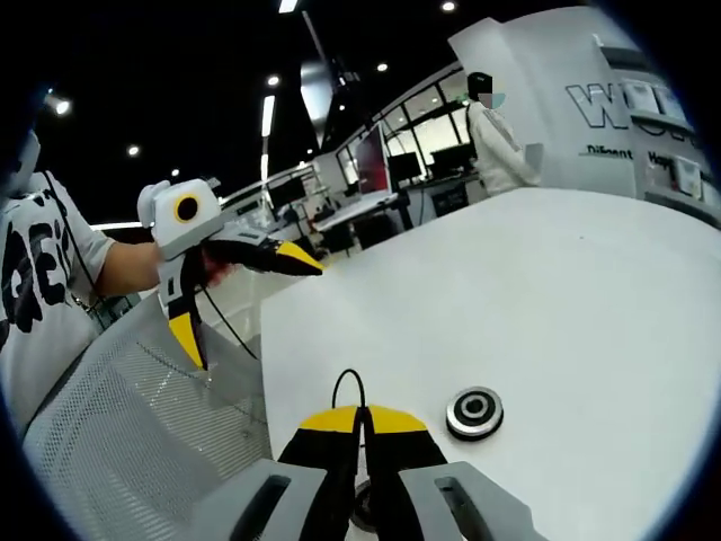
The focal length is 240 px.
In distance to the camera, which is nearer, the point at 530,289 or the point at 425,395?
the point at 425,395

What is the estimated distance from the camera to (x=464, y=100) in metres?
2.209

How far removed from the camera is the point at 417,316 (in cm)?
30.1

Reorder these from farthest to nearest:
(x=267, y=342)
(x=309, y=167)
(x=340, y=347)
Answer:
(x=309, y=167)
(x=267, y=342)
(x=340, y=347)

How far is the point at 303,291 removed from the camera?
0.531 m

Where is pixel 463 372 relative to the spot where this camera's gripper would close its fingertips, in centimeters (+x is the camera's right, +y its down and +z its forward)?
(8.8, 1.7, 7.0)

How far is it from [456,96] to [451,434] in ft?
11.829

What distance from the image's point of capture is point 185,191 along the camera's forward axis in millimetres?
170

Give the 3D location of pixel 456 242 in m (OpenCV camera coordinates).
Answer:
(0.205, -0.096, 0.489)

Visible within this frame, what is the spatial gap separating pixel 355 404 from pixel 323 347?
0.114m

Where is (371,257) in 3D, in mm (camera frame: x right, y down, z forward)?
(19, -71, 581)

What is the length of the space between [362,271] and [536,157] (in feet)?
6.799

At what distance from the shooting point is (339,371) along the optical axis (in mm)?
254

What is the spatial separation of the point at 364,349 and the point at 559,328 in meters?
0.225

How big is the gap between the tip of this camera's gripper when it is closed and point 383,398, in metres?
0.088

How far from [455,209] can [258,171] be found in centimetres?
403.0

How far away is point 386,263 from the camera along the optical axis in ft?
1.680

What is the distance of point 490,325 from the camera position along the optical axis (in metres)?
0.235

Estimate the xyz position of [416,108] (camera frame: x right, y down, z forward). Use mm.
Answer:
(841, -2821, 2942)

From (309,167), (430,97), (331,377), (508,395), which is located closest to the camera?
(508,395)

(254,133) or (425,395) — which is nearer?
(425,395)

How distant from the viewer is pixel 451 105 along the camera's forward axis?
242.9cm

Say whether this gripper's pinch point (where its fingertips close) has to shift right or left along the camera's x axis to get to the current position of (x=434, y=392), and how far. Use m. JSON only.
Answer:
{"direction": "right", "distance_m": 0.058}

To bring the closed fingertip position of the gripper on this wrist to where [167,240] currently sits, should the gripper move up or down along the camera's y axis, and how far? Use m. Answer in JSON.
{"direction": "up", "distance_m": 0.106}

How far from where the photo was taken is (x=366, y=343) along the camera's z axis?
0.286 metres

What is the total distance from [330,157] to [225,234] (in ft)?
17.158
